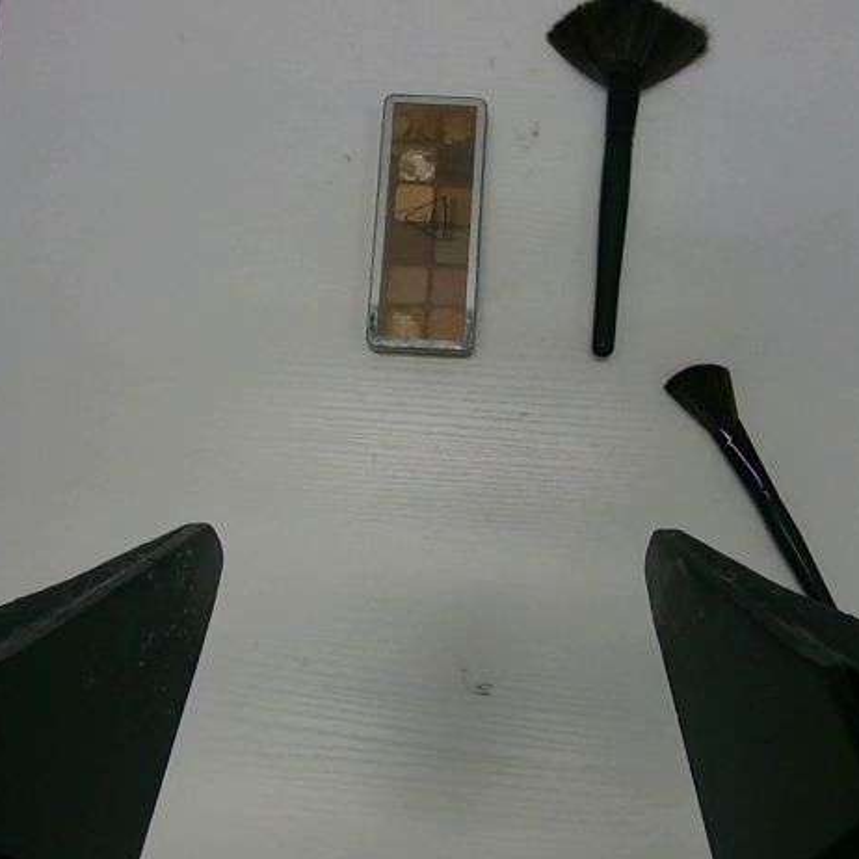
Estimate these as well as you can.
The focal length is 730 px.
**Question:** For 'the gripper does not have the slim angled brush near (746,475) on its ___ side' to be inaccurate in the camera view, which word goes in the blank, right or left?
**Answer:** right

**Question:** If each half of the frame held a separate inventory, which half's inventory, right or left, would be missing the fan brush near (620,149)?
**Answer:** left

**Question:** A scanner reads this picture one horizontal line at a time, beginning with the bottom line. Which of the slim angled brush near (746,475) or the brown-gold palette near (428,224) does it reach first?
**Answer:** the slim angled brush

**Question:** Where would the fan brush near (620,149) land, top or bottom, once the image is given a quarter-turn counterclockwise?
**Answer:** top

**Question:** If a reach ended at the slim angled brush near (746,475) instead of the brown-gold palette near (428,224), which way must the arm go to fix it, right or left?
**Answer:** left

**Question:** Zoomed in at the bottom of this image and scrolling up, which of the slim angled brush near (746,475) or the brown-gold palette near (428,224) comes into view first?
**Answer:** the slim angled brush

